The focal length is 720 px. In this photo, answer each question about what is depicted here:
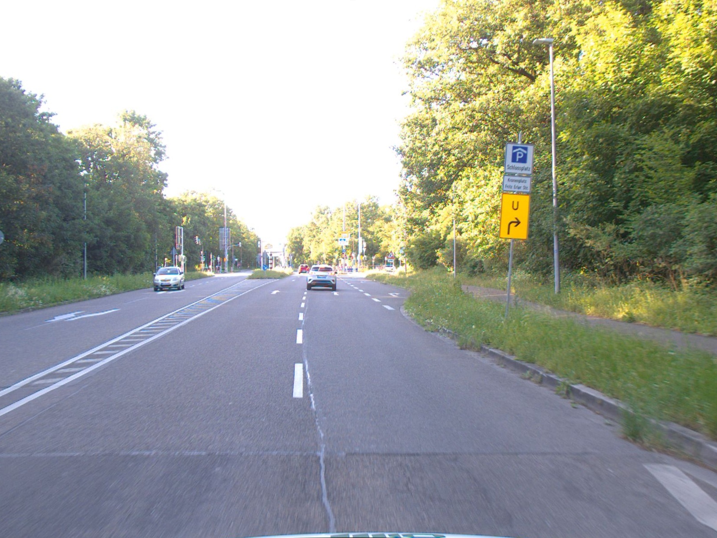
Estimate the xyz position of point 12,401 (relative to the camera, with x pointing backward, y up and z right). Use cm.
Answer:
(-784, -137, -376)

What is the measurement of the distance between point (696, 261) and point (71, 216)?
46.5 meters

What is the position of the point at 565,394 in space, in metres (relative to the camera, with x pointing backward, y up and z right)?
(-9.03, -1.49, 2.57)

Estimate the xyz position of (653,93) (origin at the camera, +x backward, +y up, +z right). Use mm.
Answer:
(-22409, 5153, 9104)

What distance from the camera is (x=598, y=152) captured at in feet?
78.4

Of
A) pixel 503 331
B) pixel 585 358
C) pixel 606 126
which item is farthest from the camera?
pixel 606 126

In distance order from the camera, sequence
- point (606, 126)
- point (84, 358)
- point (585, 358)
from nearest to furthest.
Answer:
point (585, 358) → point (84, 358) → point (606, 126)

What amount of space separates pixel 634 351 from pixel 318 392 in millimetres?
3889

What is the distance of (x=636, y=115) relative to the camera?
22735mm

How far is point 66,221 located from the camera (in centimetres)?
5400

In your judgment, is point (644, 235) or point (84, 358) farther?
point (644, 235)

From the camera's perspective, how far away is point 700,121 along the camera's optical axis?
77.6ft

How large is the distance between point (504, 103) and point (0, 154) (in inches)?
1222

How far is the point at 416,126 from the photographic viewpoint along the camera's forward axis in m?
36.4

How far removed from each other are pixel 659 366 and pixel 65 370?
764 cm

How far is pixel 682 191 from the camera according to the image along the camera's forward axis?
71.0 feet

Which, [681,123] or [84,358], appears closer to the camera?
[84,358]

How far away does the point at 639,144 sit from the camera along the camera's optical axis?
21557 millimetres

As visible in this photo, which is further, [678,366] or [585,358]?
[585,358]

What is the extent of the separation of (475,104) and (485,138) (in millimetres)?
2054

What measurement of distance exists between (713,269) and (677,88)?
7383mm

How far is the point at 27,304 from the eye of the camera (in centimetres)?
2842

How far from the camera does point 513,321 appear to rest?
13.8 m
